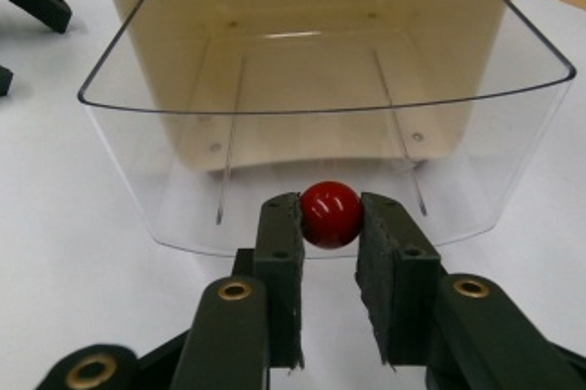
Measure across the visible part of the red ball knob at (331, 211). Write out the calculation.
Physical size ≈ 1.7 cm
Edge pixels: (331, 182), (331, 247)
Size in pixels = 247 - 182 = 65 px
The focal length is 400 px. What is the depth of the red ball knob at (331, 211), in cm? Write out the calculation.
Depth = focal length · physical size / size in pixels = 400 · 1.7 / 65 = 10.5 cm
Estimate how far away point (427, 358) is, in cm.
7.7
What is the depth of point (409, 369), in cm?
13.4
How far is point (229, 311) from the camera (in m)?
0.06
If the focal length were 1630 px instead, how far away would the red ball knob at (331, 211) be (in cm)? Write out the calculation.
Depth = focal length · physical size / size in pixels = 1630 · 1.7 / 65 = 42.6 cm
